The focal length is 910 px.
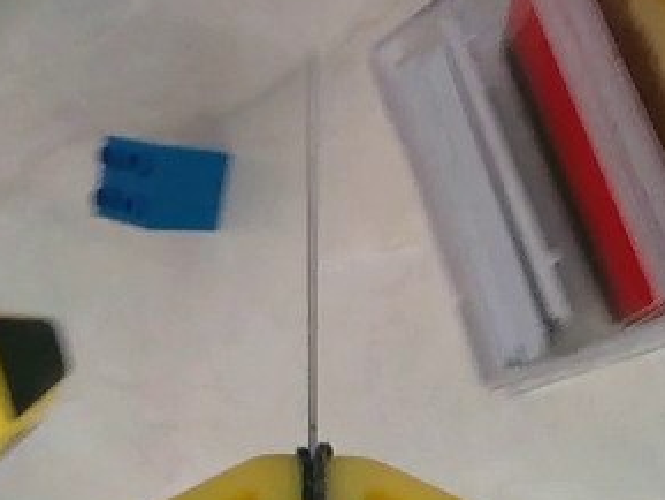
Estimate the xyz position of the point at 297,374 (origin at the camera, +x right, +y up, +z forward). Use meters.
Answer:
(-0.013, -0.045, 0.336)

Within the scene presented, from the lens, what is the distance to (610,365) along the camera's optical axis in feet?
0.886

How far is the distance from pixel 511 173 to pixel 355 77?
11.1 cm

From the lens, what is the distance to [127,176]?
0.332 meters

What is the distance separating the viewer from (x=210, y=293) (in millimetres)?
363

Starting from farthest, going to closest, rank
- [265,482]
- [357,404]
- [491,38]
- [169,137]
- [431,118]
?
1. [169,137]
2. [357,404]
3. [491,38]
4. [431,118]
5. [265,482]

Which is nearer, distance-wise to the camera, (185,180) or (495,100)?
(495,100)

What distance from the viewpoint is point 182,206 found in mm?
339

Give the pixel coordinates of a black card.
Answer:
(311, 256)

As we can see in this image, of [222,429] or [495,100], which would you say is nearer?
[495,100]

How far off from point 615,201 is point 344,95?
5.58 inches

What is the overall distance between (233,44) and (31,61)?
0.438ft

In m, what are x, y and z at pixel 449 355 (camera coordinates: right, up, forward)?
(0.038, -0.034, 0.301)

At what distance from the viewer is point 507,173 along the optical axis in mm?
227

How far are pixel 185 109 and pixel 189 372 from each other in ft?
0.352

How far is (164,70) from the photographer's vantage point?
379 millimetres

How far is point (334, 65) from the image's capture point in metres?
0.327

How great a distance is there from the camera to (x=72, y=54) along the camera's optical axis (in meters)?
0.415
